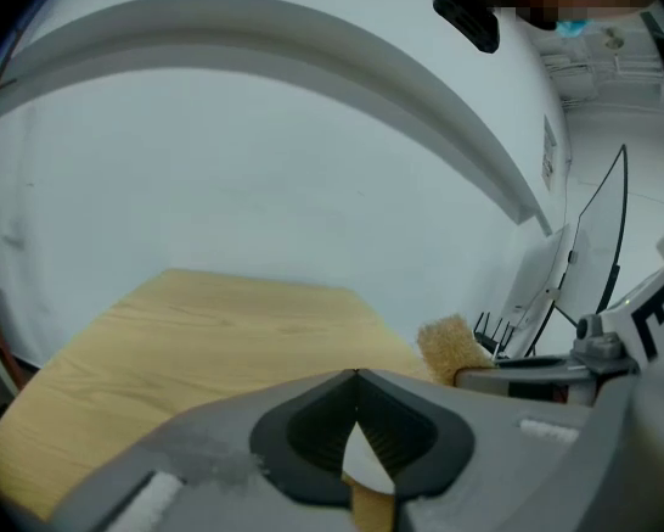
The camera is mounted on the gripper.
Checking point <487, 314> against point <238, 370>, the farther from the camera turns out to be point <487, 314>.
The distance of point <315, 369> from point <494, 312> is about 1640 millimetres.
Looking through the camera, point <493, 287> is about 1032 millimetres away.
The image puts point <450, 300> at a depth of 874 millimetres.
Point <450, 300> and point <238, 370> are 1021 millimetres apart.
